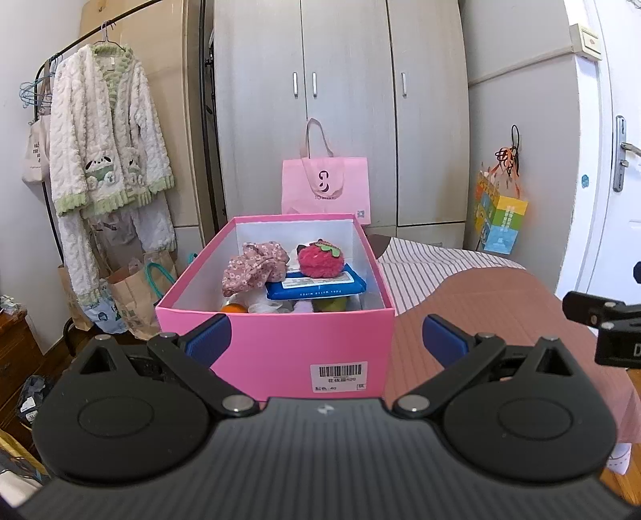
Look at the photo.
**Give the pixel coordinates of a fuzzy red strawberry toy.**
(321, 260)

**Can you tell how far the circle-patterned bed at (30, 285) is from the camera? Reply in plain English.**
I can't find the circle-patterned bed in this picture.

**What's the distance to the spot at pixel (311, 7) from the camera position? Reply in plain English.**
The distance between the lens and the spot at pixel (311, 7) is 89.8 centimeters.

